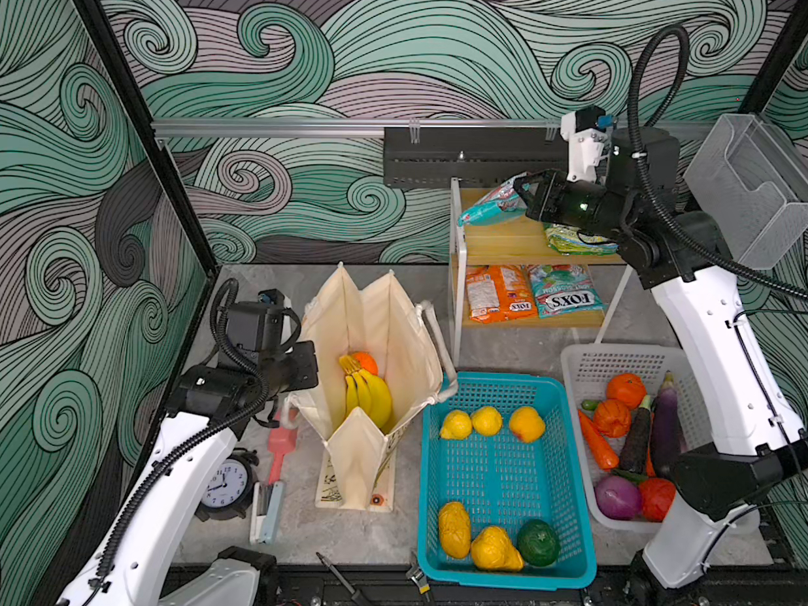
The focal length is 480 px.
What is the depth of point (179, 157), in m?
1.038
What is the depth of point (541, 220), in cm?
59.8
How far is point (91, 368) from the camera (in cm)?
83.1
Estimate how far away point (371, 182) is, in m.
1.073
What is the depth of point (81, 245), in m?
0.804
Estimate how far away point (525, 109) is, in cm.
95.8
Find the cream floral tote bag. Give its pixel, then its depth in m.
(381, 354), 1.043 m
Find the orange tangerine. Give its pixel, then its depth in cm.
(365, 360), 98.2 cm
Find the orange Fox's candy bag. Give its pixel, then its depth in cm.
(494, 293), 93.6 cm
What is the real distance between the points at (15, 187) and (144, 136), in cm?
35.0
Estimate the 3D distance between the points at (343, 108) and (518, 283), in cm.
49.6
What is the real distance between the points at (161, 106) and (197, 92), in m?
0.087
